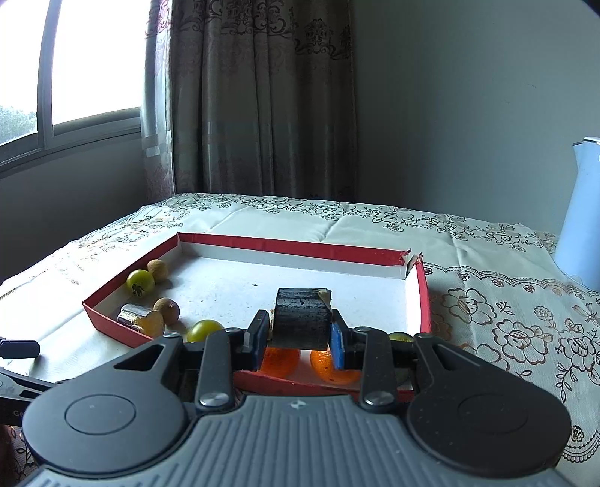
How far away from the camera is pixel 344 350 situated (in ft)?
0.295

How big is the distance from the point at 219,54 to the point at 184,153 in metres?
0.324

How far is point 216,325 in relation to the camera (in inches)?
8.21

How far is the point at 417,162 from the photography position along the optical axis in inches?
40.94

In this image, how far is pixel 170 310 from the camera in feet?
0.789

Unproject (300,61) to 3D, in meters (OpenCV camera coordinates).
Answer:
(0.013, -0.782, 0.983)

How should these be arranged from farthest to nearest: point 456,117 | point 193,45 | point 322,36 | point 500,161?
point 322,36, point 456,117, point 500,161, point 193,45

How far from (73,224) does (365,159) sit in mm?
1221

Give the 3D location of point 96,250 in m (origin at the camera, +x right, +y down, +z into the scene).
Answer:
(-0.358, 0.002, 0.411)

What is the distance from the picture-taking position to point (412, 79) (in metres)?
0.924

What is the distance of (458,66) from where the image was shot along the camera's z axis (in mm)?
764

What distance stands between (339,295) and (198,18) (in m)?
0.855

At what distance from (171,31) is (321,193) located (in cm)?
89.7

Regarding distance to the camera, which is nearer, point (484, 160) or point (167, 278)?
point (167, 278)

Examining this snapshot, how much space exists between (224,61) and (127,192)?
1.742 feet

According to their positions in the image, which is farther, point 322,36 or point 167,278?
point 322,36

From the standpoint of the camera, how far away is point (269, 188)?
0.971m

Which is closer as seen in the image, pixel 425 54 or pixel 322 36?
pixel 425 54

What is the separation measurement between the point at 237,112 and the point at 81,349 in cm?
79.9

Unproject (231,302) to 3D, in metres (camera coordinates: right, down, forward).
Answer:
(-0.068, 0.055, 0.284)

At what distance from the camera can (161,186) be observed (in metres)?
0.774

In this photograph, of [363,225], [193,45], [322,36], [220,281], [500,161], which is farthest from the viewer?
[322,36]

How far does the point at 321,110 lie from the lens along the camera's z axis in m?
1.082
